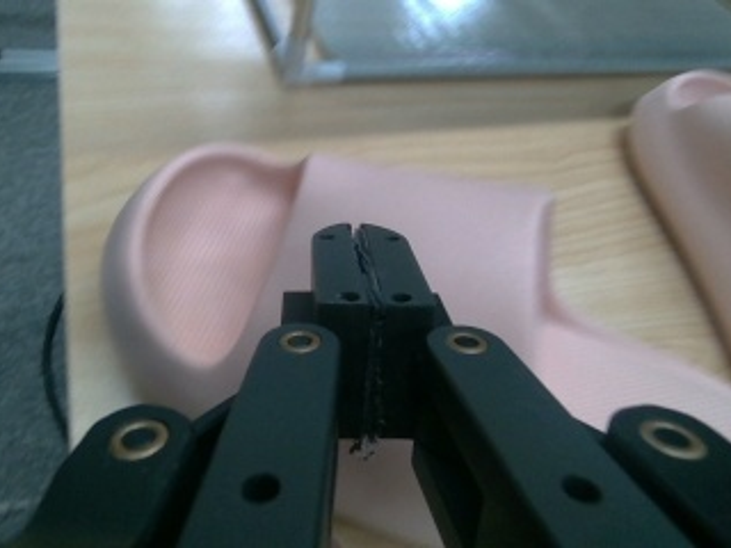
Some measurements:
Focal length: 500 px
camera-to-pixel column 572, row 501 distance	0.052 meters
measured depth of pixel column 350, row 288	0.088 meters
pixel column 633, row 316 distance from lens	0.241 meters
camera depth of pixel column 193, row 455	0.060 meters
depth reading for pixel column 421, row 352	0.083 meters
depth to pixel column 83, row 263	0.180 meters
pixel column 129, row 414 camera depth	0.062 meters
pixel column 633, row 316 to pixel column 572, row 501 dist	0.216 meters
